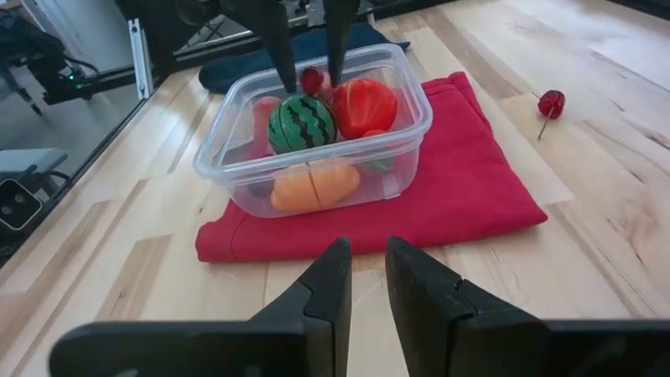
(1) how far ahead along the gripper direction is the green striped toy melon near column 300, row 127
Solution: 18.6 centimetres
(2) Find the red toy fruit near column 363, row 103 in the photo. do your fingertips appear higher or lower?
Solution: Lower
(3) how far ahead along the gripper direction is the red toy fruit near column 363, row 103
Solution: 21.0 centimetres
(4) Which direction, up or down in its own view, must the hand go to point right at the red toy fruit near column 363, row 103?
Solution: Up
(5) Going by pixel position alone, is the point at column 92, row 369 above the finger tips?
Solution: No
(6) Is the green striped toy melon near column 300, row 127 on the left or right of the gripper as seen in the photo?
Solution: Left
